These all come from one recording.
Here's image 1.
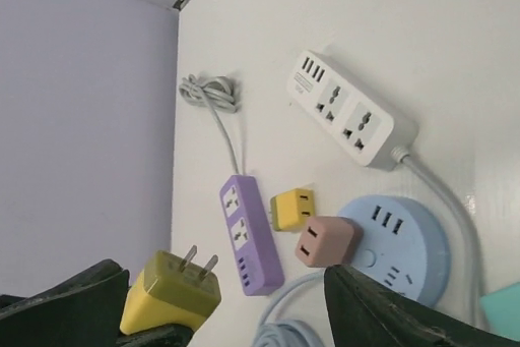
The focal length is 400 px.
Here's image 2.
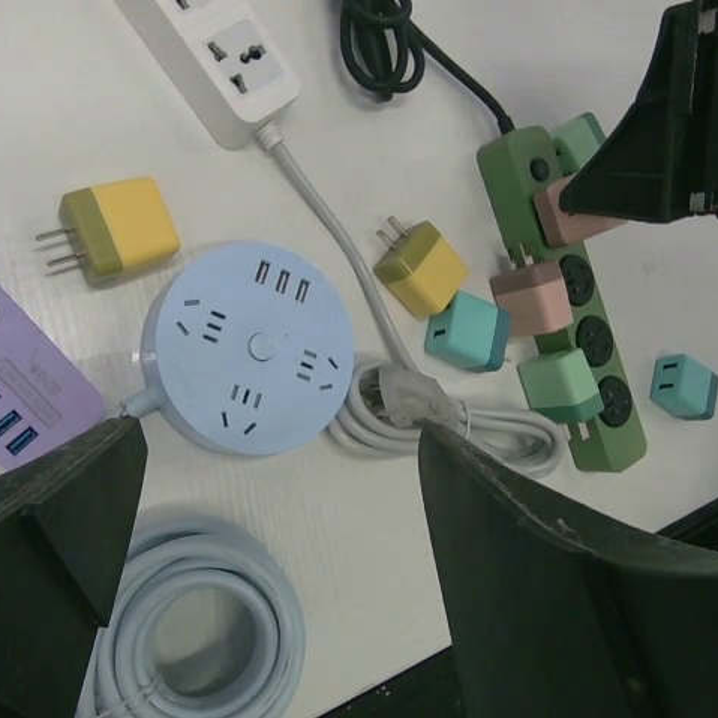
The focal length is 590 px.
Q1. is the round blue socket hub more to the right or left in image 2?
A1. left

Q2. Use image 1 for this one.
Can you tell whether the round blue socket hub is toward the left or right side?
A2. right

